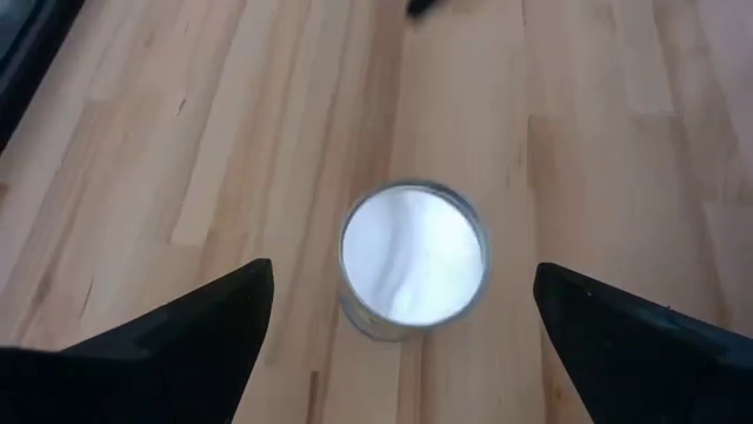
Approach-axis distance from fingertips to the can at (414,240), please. 2.4 in
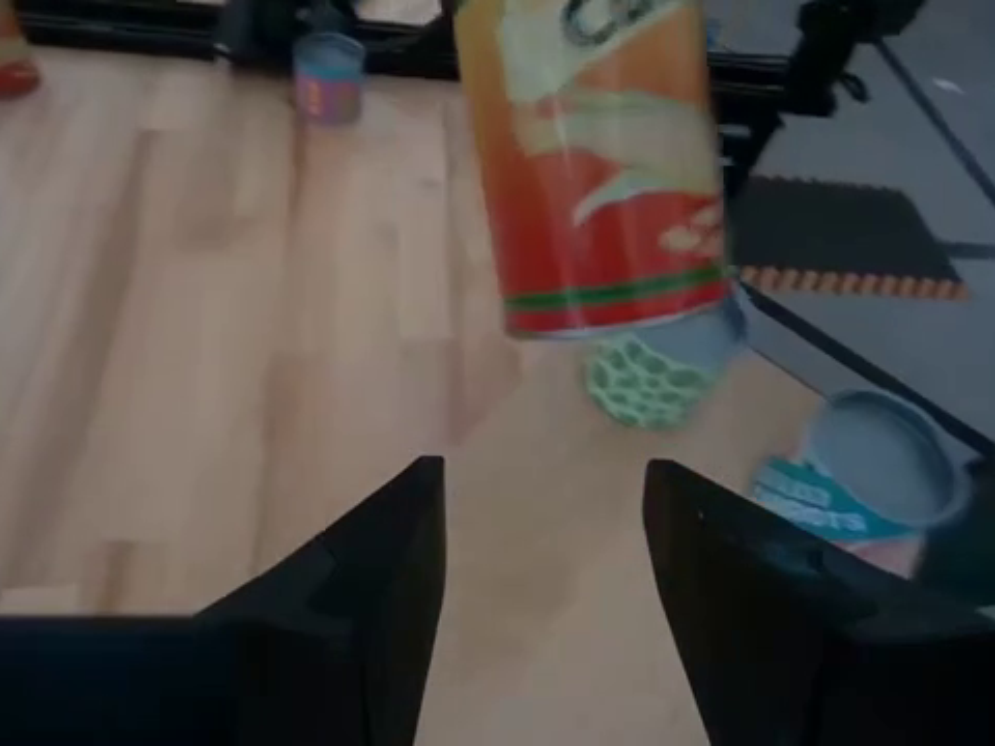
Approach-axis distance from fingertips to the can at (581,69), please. 3.6 in
